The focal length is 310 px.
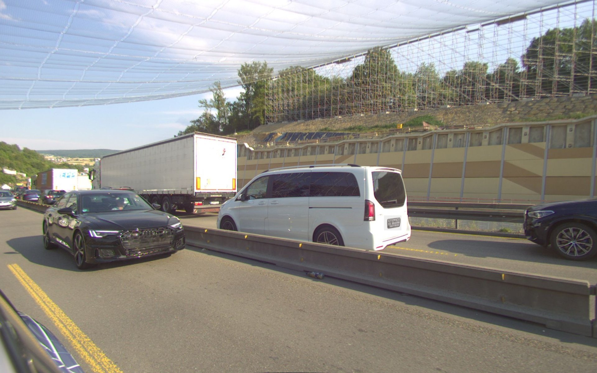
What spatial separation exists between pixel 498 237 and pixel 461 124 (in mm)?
62326

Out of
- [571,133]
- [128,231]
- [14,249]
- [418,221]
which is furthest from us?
[571,133]

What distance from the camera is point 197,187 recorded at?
14943 millimetres

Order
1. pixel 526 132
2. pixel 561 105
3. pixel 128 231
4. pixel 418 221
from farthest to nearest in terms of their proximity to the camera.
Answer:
1. pixel 561 105
2. pixel 526 132
3. pixel 128 231
4. pixel 418 221

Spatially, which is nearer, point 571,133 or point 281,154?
point 571,133

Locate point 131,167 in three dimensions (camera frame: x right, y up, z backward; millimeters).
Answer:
(-10460, 1101, -19916)

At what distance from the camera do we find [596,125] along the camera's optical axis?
39.8m

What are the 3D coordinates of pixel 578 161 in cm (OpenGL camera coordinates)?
(3693, 298, -4024)

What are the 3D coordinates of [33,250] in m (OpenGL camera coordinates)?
(-6.36, -1.54, -7.57)

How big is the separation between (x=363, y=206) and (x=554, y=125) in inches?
2025

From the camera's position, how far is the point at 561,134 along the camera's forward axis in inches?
1670

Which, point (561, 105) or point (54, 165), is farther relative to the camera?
point (561, 105)

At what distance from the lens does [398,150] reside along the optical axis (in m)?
57.0

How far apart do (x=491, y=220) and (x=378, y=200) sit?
6098 mm

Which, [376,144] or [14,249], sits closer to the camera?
[14,249]

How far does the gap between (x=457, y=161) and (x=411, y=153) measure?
7632mm

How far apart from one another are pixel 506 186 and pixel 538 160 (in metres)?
5.09

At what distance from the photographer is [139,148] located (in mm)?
19145

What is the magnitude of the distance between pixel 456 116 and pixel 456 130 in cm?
1866

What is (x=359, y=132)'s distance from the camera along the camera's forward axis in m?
76.6

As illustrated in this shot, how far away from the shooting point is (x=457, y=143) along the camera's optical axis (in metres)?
50.7

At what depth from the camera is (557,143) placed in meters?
42.5

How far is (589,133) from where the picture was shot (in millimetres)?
40608
